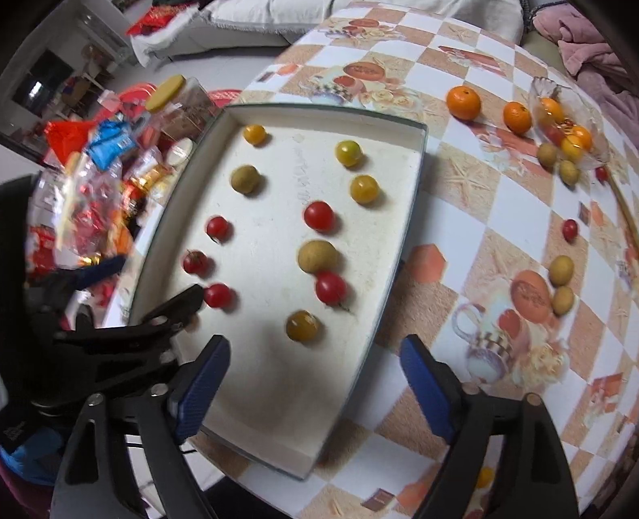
Need to know if the point at (400,112) is further from the camera than the point at (255,404).

Yep

Pick the nearer of the point at (258,264) and the point at (498,430).

The point at (498,430)

Estimate the camera's range to the point at (432,154).

7.7 in

How far into the scene is the point at (274,484), counting from the camera?

6.0 in

depth of the point at (303,414)

6.5 in

need distance the point at (274,484) to the point at (303,414)

3.5 in

The point at (498,430) is how far from the point at (258,264)?

7.6 in

how far the point at (432,154) from the point at (400,112)

2.4 in

